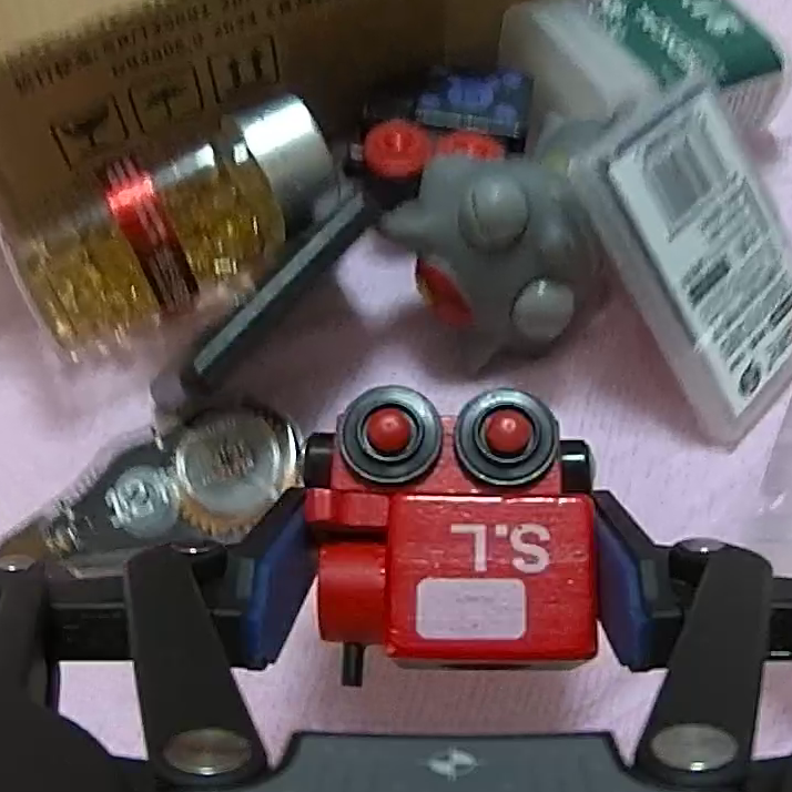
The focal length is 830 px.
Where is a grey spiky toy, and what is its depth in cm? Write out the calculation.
Pixel: (506, 266)
Endpoints: (426, 169), (576, 318)
Apparent size = sqrt((576 - 426)**2 + (318 - 169)**2) = 211 px
Real size ~ 5.4 cm
Depth = focal length * real size / apparent size = 830 * 5.4 / 211 = 21.2 cm
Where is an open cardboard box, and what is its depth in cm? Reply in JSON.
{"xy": [295, 11], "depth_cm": 21.7}
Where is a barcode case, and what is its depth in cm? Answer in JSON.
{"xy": [717, 255], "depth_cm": 20.8}
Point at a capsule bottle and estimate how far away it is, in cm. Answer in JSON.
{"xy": [162, 233], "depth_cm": 20.2}
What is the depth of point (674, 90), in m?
0.206
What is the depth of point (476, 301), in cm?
20.6
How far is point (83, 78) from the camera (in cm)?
19.7
